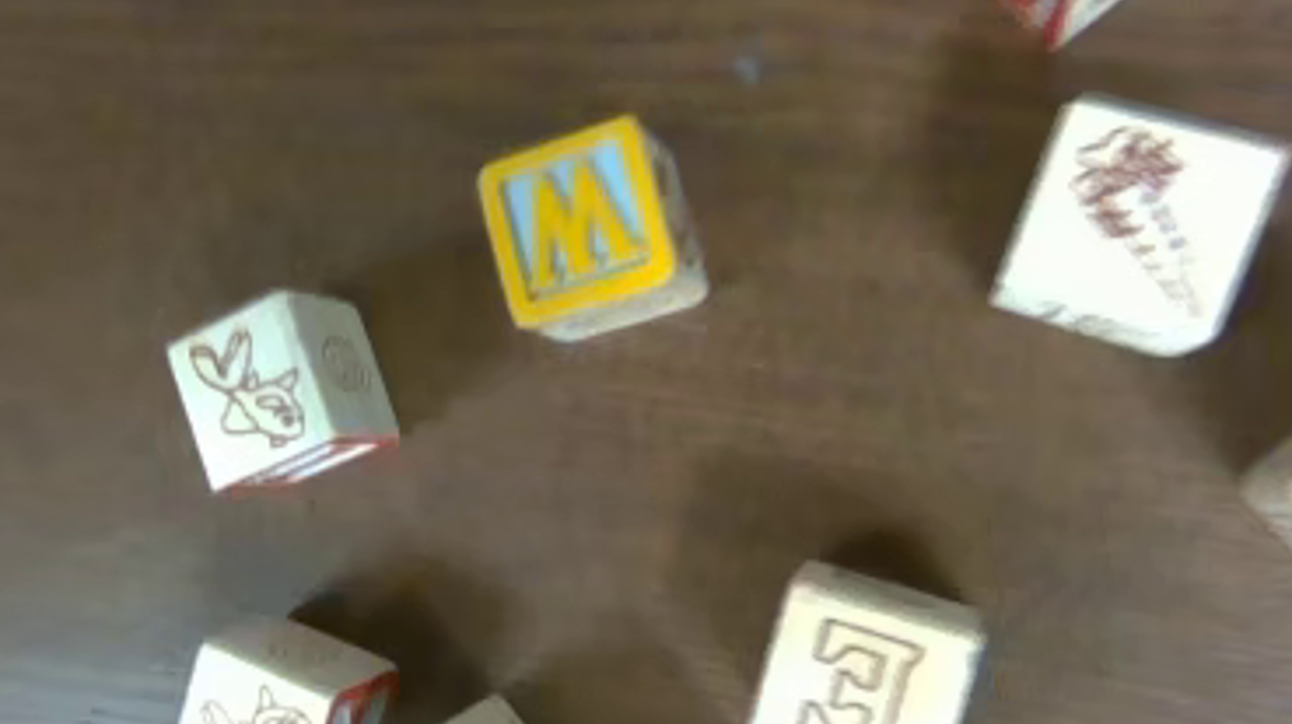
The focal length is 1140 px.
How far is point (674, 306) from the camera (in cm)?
21.9
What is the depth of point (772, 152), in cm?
22.0
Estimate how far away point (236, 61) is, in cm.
25.9
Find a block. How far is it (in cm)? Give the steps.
Pixel: (863, 676)
Edge pixels: (768, 650), (963, 716)
Apparent span = √((963 − 768)² + (716 − 650)²) = 206 px
Actual span ≈ 3.2 cm
Distance from the camera = focal length × actual span / apparent span = 1140 × 3.2 / 206 = 17.7 cm
